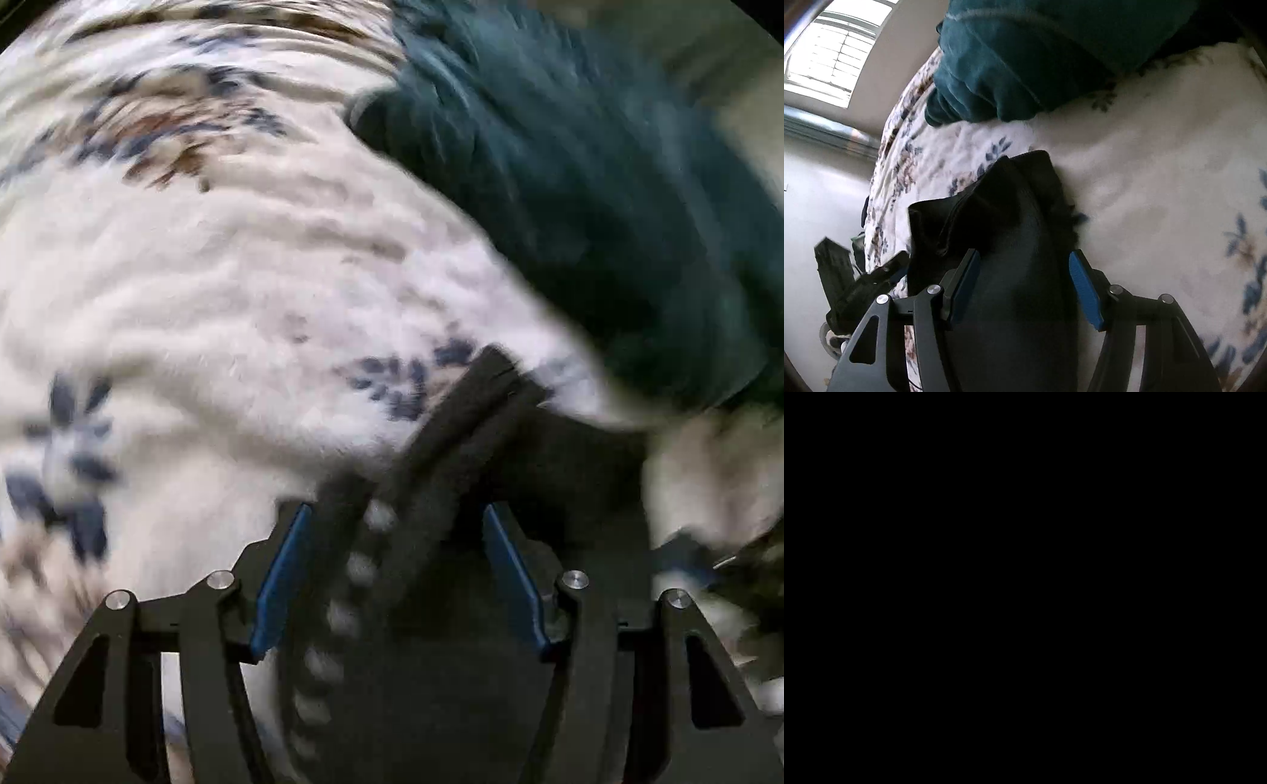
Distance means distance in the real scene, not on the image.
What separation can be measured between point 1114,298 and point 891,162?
0.788m

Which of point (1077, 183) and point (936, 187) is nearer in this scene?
point (1077, 183)

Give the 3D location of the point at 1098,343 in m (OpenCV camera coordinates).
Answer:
(0.064, 0.119, 0.118)

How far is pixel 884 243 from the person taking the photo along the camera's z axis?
18.23 inches

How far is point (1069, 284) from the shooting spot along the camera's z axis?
0.140 m

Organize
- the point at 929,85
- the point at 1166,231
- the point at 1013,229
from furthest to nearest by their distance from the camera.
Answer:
the point at 929,85 → the point at 1013,229 → the point at 1166,231

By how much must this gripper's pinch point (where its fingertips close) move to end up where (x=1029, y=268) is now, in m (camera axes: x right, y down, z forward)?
(0.003, 0.013, 0.010)

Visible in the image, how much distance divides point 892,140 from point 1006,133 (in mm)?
750

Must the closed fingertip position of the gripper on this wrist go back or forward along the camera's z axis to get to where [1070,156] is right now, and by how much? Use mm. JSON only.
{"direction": "forward", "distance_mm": 45}

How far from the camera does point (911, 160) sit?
1.409ft

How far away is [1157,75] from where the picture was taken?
0.412 ft

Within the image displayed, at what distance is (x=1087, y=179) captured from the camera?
160 millimetres

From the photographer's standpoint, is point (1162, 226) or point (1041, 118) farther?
point (1041, 118)

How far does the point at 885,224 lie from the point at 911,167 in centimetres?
24.1

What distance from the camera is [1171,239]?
0.358ft

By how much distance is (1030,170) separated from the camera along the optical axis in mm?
170

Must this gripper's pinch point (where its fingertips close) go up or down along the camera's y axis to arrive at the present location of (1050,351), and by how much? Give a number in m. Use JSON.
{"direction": "down", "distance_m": 0.077}

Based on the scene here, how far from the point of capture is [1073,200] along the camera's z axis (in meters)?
0.165

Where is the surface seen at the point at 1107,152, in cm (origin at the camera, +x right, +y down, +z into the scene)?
(7.5, -4.8, 15.3)

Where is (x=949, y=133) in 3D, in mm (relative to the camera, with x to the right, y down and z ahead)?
(-148, -140, 323)

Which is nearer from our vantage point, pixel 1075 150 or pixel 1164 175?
pixel 1164 175

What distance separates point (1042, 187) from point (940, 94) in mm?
329

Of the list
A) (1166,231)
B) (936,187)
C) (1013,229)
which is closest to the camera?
(1166,231)

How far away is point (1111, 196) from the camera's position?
0.477 ft

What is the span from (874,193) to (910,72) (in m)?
0.992

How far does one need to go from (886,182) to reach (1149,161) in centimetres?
76.4

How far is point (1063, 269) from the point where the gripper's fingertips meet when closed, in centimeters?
3.8
